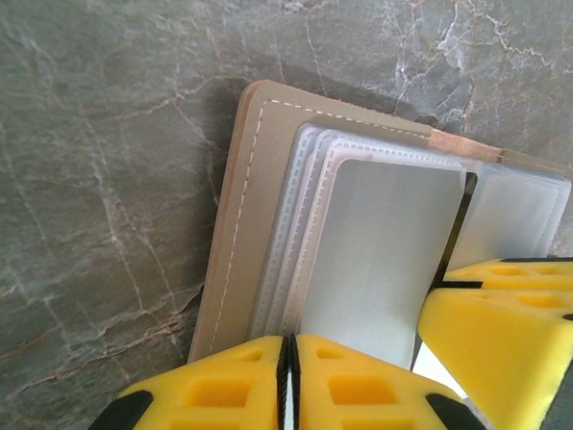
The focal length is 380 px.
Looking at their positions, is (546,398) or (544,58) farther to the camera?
(544,58)

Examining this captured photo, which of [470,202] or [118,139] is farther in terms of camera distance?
[470,202]

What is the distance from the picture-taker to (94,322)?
0.248 ft

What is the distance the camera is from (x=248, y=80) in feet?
0.25

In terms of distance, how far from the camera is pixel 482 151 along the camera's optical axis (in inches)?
4.91

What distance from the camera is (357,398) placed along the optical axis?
72mm

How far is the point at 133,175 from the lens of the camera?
7.1cm

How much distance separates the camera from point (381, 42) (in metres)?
0.09

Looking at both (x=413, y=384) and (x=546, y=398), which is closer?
(x=413, y=384)

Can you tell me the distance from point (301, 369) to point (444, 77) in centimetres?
9.0

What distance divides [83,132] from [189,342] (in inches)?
2.08

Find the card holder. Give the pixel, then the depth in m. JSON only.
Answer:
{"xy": [254, 230], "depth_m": 0.083}

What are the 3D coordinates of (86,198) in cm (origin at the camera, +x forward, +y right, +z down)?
(6.8, -3.6, -0.3)

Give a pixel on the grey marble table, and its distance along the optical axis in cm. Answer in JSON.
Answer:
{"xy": [87, 172], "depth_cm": 6.6}

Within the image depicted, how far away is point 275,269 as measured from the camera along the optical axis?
0.09m

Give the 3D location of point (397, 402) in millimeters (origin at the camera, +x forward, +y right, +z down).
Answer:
(61, 18, 30)

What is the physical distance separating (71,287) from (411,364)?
0.11 meters

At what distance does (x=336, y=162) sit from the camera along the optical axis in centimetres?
8.5
